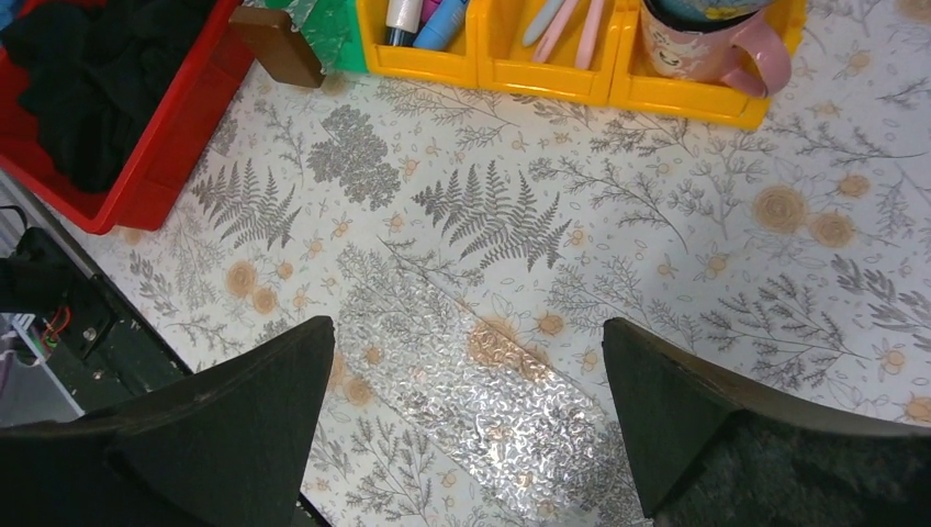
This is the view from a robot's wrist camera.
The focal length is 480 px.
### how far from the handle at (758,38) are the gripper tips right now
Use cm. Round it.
29 centimeters

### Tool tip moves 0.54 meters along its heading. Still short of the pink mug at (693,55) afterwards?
no

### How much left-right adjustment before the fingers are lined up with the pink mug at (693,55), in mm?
right by 162 millimeters

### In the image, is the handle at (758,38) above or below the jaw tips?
above

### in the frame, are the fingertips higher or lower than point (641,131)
lower

